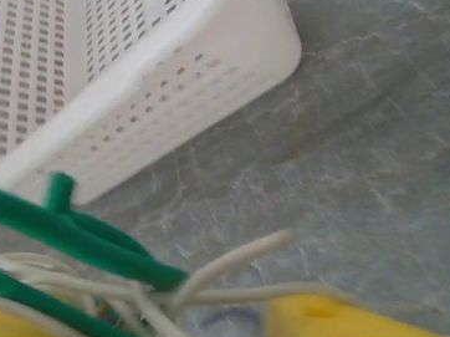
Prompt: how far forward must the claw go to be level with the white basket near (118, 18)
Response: The remaining forward travel before the fingers are even with the white basket near (118, 18) is 32.3cm.

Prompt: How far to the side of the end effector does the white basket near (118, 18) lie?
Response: Taken left-right from the claw, the white basket near (118, 18) is located 5.4cm to the left.

